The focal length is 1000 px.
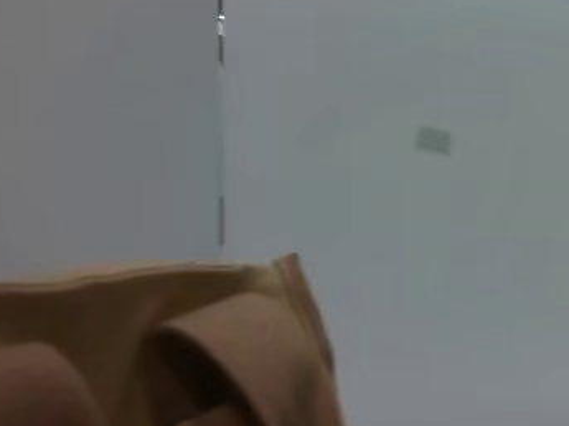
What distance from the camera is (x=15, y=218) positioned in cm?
64.6

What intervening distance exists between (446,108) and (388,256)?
0.142 meters

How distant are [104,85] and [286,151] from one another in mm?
219

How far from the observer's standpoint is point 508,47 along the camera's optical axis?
0.855 metres

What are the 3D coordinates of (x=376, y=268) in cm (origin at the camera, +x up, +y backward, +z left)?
(-4.9, -89.3, -8.2)

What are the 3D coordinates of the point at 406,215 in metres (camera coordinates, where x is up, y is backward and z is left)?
(-0.002, -0.886, -0.108)

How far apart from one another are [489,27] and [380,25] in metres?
0.097

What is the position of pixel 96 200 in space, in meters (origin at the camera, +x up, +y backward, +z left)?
(0.009, -0.719, 0.131)

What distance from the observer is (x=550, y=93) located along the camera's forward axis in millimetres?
847

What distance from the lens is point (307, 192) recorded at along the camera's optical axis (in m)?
0.901

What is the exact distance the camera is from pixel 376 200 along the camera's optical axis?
0.891 meters

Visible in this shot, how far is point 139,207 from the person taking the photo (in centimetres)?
76.7

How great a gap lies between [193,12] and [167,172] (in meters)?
0.150

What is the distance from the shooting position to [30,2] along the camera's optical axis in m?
0.667

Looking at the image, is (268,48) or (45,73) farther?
(268,48)

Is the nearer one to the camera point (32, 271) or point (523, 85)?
point (32, 271)

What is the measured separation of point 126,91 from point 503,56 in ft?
1.070

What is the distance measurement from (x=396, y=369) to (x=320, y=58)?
28.5cm

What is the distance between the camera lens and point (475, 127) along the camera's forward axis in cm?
86.7

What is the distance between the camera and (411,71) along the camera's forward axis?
0.880 metres

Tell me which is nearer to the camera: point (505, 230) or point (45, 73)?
point (45, 73)
